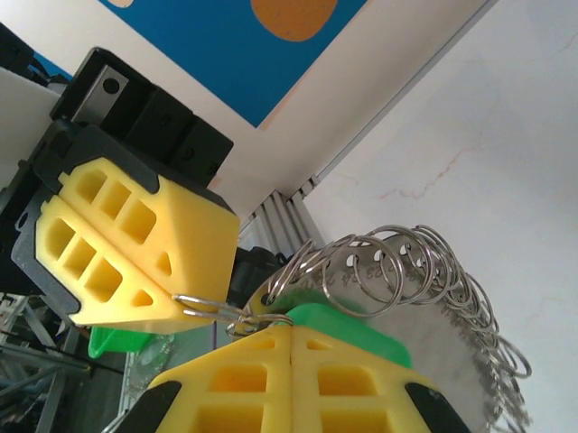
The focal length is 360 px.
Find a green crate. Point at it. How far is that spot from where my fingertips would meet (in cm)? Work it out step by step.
Where the fingertips would meet: at (292, 343), depth ≈ 9.4 cm
Green crate: at (105, 338), depth ≈ 88.0 cm
Ahead = object depth - fingertip depth = 88.0 - 9.4 = 78.6 cm
Right of the fingertips ≈ -45.6 cm
Down from the fingertips ≈ 27.2 cm
Distance = sqrt(ahead^2 + right^2 + down^2) = sqrt(78.6^2 + (-45.6)^2 + 27.2^2) = 94.9 cm
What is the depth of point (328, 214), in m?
0.609
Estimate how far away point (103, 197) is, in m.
0.109
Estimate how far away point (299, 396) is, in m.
0.060
